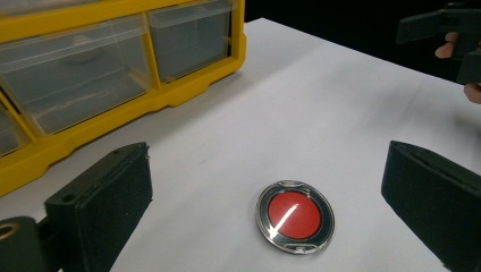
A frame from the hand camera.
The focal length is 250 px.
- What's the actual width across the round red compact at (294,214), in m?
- 0.060 metres
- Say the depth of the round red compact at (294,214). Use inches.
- 7.6 inches
